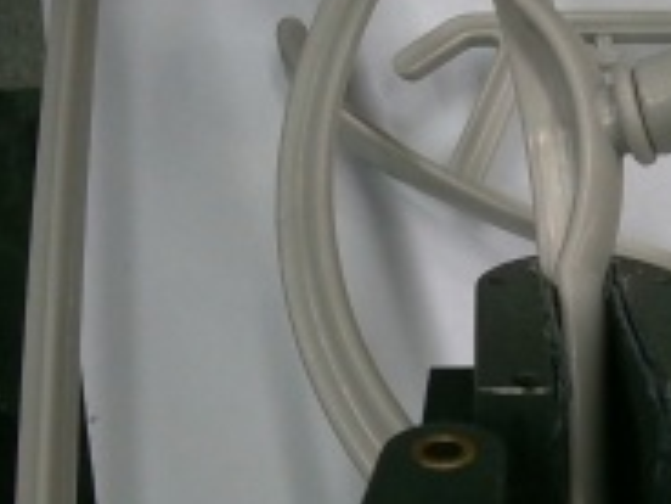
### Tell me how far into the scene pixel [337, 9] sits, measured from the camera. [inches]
4 inches

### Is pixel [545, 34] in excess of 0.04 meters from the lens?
yes

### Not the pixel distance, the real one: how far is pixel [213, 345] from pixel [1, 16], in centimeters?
110 centimeters

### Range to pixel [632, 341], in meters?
0.08 meters

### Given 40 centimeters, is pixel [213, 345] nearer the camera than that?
yes

